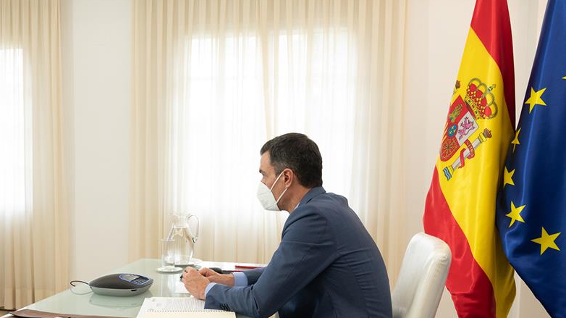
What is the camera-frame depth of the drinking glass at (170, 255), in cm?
264.6
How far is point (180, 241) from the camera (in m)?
2.60
